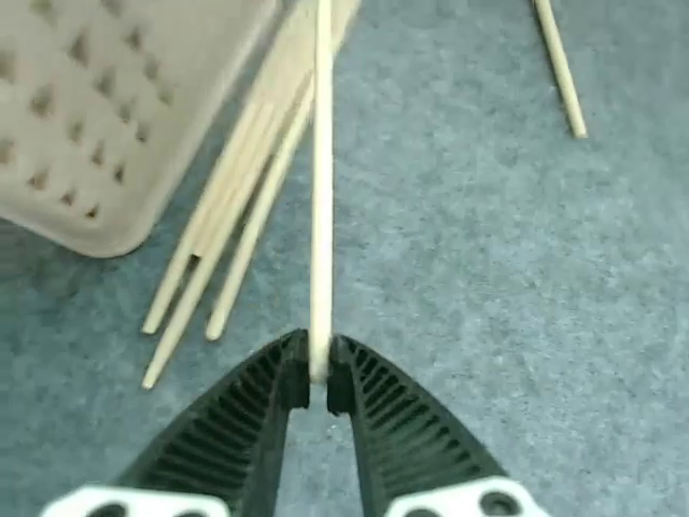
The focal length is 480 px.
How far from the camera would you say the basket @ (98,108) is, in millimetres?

I'd estimate 149 millimetres.

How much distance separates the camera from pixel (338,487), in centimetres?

It's 18 centimetres away.

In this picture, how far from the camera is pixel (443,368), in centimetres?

19 centimetres.

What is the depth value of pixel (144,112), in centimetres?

Somewhere near 17 centimetres.

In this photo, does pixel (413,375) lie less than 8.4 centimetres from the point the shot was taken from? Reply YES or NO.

NO

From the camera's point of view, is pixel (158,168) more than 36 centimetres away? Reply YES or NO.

NO

